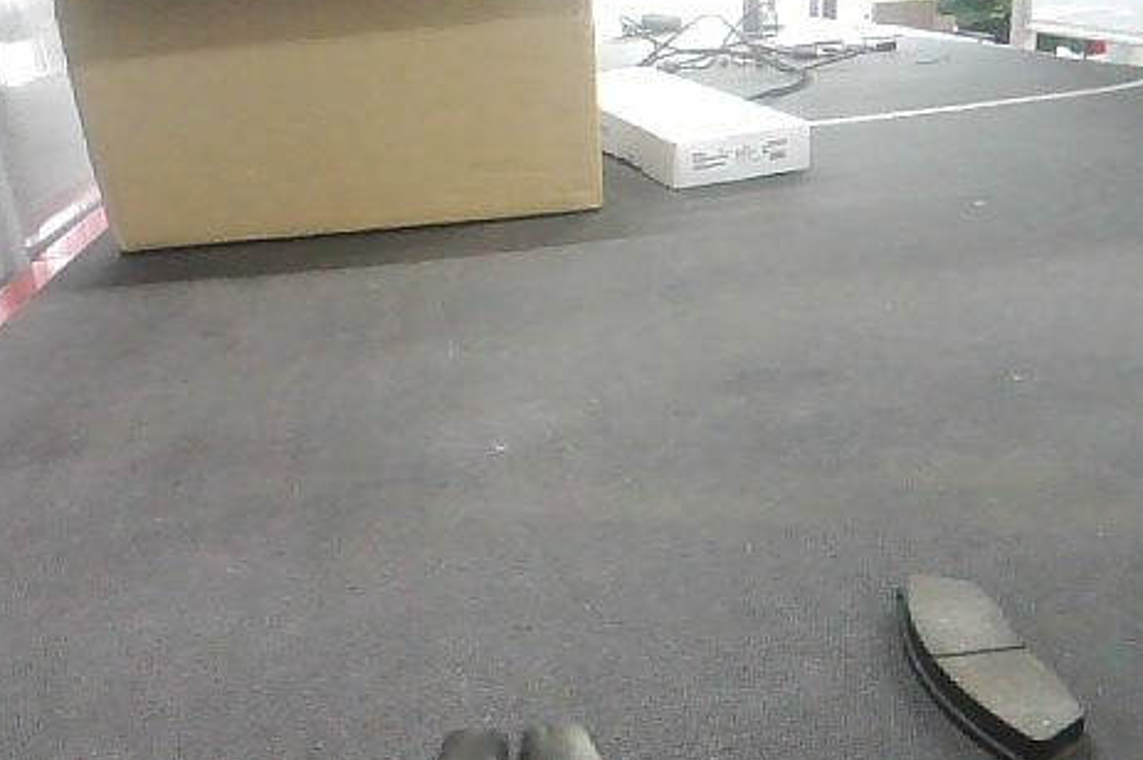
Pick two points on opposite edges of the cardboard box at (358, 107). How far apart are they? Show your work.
True size ~ 45.3 cm
Endpoints: (80, 107), (593, 107)
Size in the image = 593 - 80 = 513 px
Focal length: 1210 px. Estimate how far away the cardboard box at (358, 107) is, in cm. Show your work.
Depth = focal length * true size / size in the image = 1210 * 45.3 / 513 = 106.8 cm
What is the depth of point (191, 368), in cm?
80.8
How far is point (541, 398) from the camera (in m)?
0.69
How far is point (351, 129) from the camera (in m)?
1.09
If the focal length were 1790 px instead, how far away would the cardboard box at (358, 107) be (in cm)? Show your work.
Depth = focal length * true size / size in the image = 1790 * 45.3 / 513 = 158.1 cm
